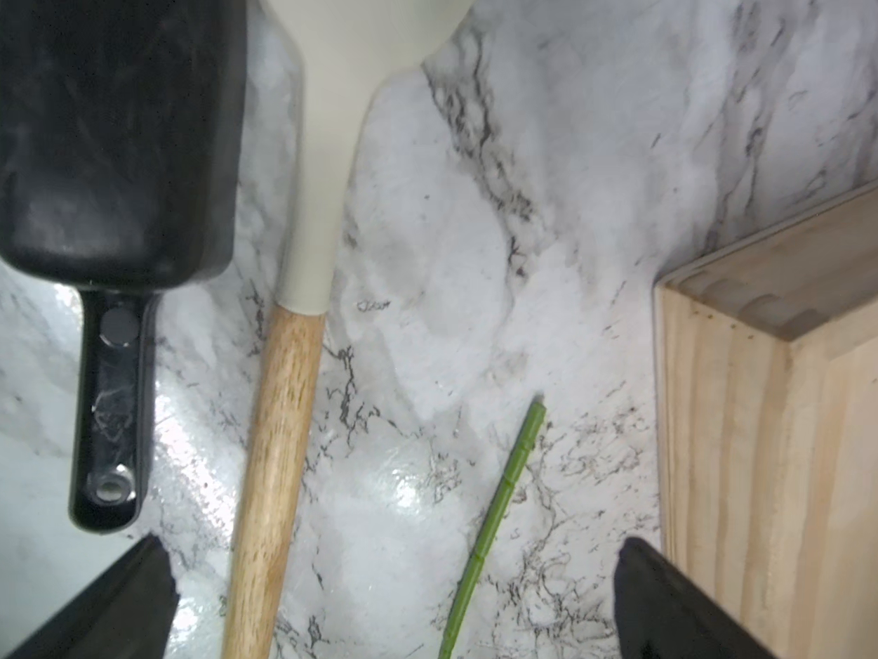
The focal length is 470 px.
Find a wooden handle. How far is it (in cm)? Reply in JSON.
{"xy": [291, 359], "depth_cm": 12.9}
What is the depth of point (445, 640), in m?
0.207
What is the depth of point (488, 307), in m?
0.160
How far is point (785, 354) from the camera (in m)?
0.138
